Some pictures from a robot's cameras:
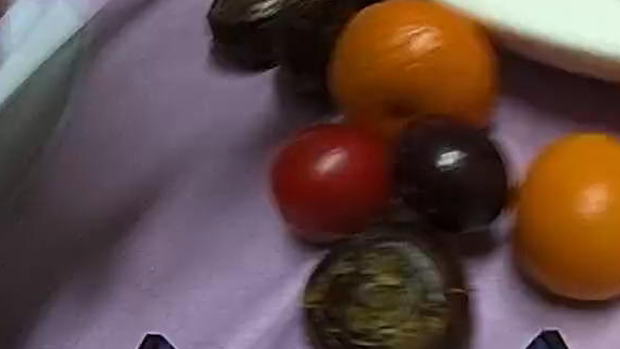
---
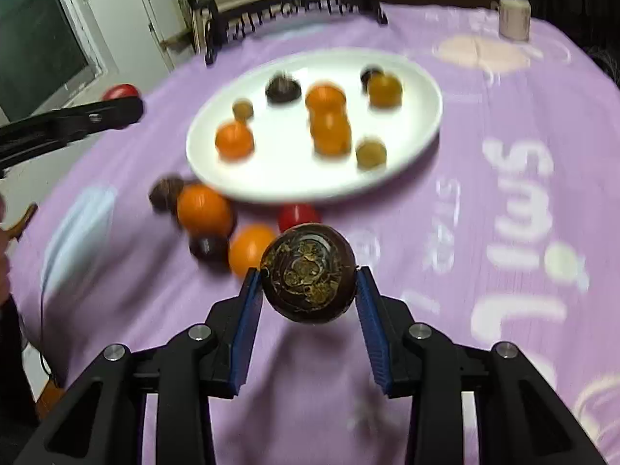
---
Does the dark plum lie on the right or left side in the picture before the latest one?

Right.

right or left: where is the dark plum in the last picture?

Left.

